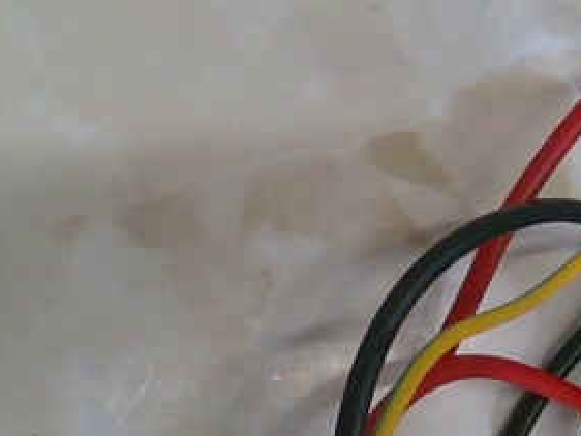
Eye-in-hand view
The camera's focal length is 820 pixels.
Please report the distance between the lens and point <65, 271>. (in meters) 0.10 m
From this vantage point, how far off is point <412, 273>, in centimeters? 10 cm
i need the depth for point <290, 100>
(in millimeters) 113 mm
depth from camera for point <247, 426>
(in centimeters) 10 cm
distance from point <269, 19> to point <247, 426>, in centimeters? 6 cm
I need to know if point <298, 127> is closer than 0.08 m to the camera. nope
